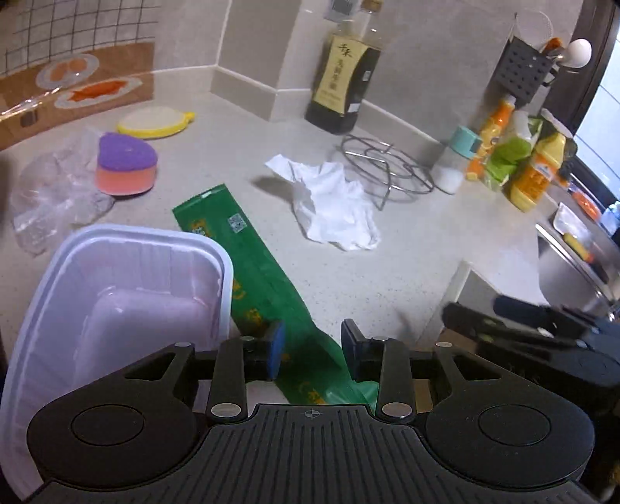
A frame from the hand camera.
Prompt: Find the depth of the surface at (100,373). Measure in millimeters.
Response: I'd estimate 135 millimetres.

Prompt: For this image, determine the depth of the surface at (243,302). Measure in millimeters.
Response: 192 millimetres from the camera.

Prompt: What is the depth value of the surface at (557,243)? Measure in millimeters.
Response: 565 millimetres, roughly.

